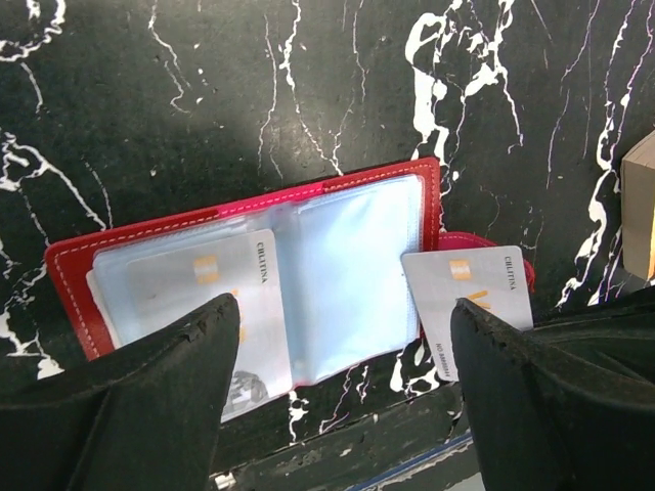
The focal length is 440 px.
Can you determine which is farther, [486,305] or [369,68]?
[486,305]

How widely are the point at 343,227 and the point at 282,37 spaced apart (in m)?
0.076

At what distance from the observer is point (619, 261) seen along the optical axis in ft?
1.047

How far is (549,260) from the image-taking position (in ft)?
0.911

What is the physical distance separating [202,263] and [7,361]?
0.076m

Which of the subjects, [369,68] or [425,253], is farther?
[425,253]

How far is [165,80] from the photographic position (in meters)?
0.145

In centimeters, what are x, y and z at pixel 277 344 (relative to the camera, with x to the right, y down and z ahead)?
(-2.2, 4.4, 19.7)

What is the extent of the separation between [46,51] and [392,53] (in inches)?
4.57

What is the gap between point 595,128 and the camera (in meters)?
0.243

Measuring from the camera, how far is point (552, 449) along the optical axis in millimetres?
71

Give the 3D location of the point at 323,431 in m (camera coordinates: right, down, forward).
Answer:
(-0.002, 0.107, 0.254)

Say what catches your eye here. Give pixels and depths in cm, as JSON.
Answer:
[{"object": "card holder", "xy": [78, 271], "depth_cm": 15.6}]

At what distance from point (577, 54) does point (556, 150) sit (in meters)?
0.049

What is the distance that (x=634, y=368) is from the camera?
0.578 feet

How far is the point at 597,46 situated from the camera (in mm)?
218

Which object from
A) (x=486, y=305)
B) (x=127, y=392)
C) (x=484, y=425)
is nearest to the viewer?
(x=127, y=392)

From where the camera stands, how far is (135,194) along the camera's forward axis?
15.6cm
